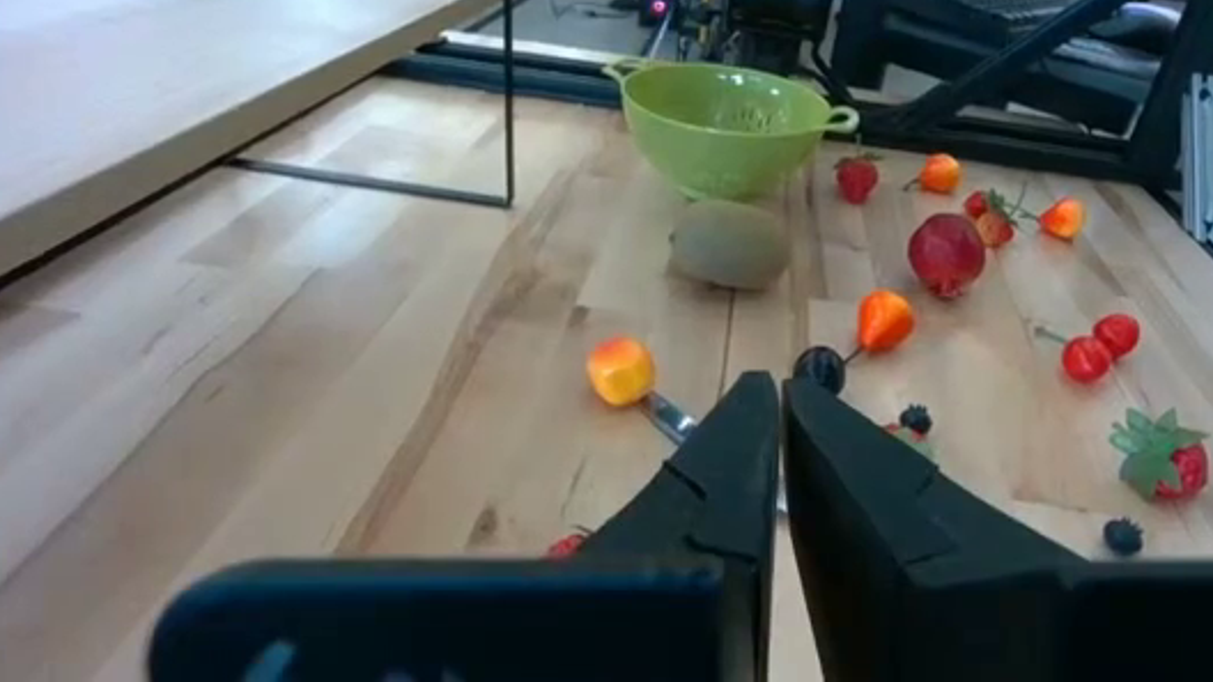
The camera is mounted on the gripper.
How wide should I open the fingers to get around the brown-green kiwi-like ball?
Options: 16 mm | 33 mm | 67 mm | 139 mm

67 mm

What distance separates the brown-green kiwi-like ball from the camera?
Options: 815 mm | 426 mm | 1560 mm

426 mm

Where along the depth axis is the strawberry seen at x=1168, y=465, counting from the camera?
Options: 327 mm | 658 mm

327 mm

